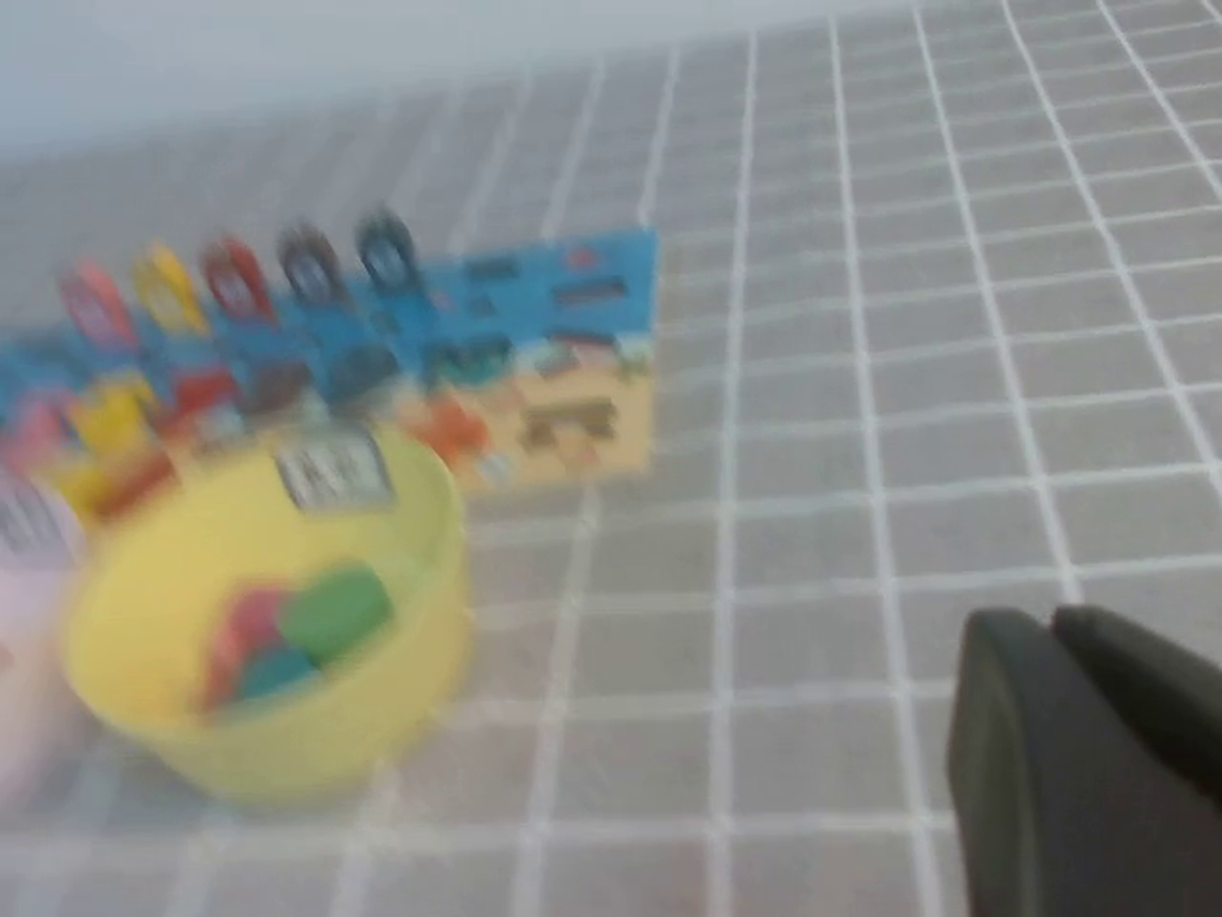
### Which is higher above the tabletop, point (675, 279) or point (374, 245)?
point (374, 245)

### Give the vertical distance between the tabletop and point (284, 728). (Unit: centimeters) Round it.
approximately 4 centimetres

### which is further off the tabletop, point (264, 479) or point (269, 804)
point (264, 479)

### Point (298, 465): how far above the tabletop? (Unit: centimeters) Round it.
approximately 4 centimetres

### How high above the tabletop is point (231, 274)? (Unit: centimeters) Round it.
approximately 3 centimetres

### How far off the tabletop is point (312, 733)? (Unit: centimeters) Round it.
approximately 3 centimetres

